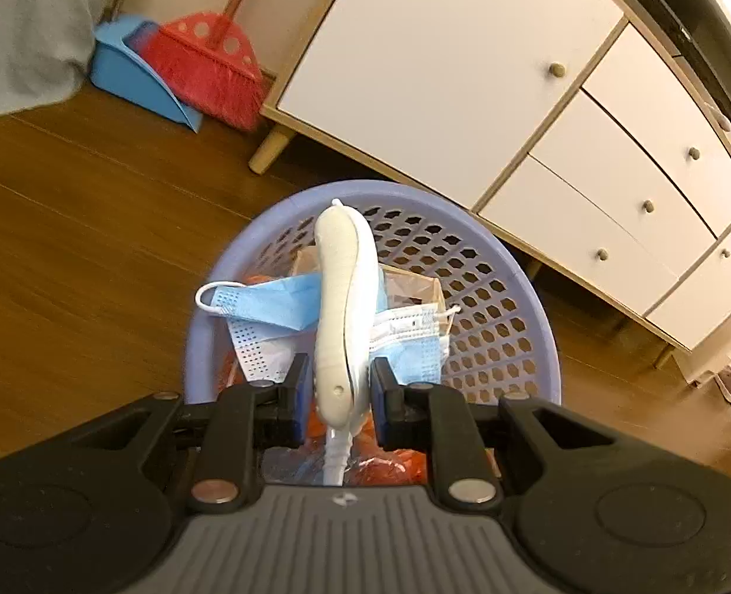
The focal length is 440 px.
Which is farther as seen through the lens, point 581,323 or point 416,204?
point 581,323

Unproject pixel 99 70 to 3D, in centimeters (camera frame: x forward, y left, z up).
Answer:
(59.3, 46.2, 38.8)

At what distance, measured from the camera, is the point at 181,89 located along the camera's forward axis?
70.1 centimetres

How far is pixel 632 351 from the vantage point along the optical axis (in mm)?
1205

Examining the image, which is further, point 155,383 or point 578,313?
point 578,313

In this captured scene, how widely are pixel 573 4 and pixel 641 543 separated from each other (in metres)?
0.69

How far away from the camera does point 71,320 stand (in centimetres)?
37.0

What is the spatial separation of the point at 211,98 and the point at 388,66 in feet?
1.17

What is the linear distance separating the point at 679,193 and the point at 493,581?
933 mm

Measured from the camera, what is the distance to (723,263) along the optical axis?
32.83 inches

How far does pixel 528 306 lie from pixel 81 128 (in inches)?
25.90

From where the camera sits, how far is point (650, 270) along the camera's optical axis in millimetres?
845

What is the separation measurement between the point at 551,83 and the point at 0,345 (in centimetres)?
77.8

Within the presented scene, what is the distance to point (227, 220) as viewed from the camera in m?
0.60

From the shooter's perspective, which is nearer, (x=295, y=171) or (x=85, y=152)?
(x=85, y=152)

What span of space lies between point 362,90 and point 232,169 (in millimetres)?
255

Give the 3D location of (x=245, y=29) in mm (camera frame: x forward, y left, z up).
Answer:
(732, 234, 523)

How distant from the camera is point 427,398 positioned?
10.0 cm

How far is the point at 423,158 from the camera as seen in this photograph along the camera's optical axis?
0.68m

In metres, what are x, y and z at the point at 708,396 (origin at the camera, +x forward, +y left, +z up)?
(1.440, -1.477, -0.463)

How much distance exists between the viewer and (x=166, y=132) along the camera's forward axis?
0.66 m

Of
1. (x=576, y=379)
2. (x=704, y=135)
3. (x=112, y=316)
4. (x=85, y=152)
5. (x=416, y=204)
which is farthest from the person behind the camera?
(x=576, y=379)

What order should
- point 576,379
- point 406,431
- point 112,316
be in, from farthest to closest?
point 576,379, point 112,316, point 406,431
